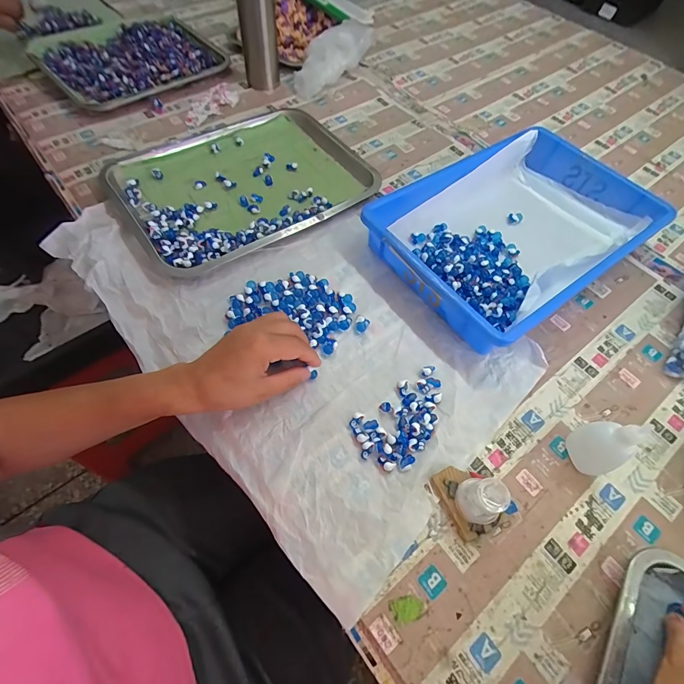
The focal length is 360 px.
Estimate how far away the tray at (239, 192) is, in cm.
56.2
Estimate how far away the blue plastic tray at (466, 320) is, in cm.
50.4
